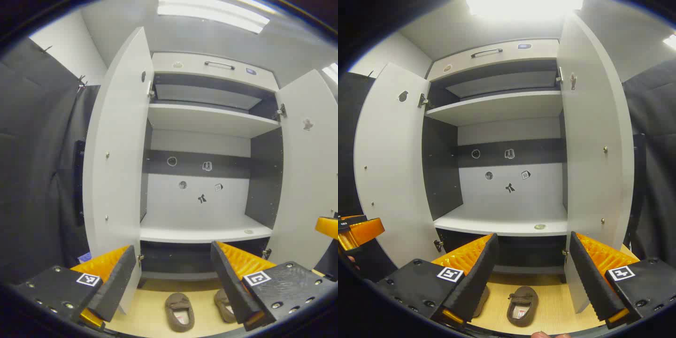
If I'm looking through this camera, how far away is the open shoe cabinet at pixel x=509, y=141? (Unit: cm)
It's 66.8 centimeters away.
Work out how far the spot at x=516, y=188 is from the camera's viewpoint. (Unit: cm)
67.4 centimeters or so.
If I'm looking through this camera, how far away is the spot at x=589, y=125? (Unit: cm)
I'd estimate 18.3 centimeters.
Check which of the spot at x=429, y=191 and the spot at x=587, y=135 is farther from the camera.
It's the spot at x=429, y=191.
Which one is closer to the lens, the spot at x=441, y=111 or the spot at x=478, y=211, in this image?
The spot at x=441, y=111.
Is distance camera to the spot at x=409, y=198 smaller than 70 centimeters? Write 1 for yes and 0 for no.
1
Let me check the distance from the open shoe cabinet at pixel x=509, y=141 to the spot at x=516, y=188. (Unit: cm)
It comes to 24.9 centimeters.
